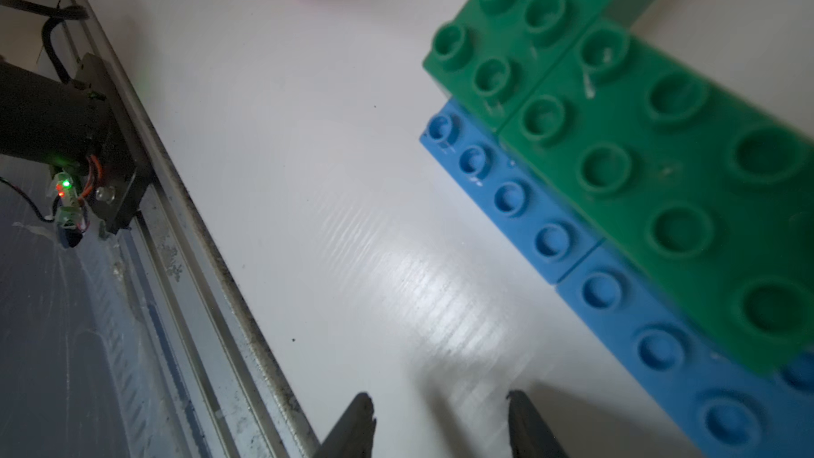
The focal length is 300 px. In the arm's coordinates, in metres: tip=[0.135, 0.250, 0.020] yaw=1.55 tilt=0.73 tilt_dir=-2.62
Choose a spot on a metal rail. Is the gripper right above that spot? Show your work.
Metal rail: at (193, 303)
Spot straight below the gripper: (453, 397)
Error right in the picture ≈ -0.170 m
Error up in the picture ≈ 0.026 m
Picture right, in the arm's axes = (cos(yaw), sin(yaw)) = (cos(1.55), sin(1.55)) = (0.021, 1.000)
Picture up, in the arm's axes = (-sin(yaw), cos(yaw)) = (-1.000, 0.021)
Move = error right × picture right + error up × picture up = -0.170 × (0.021, 1.000) + 0.026 × (-1.000, 0.021) = (-0.030, -0.169) m
Goal = tip + move = (0.135, 0.250) + (-0.030, -0.169) = (0.105, 0.081) m
Length of the move = √((-0.030)² + (-0.169)²) = 0.172 m
Lined up (within 0.02 m)? 0.172 ≥ 0.02, so no
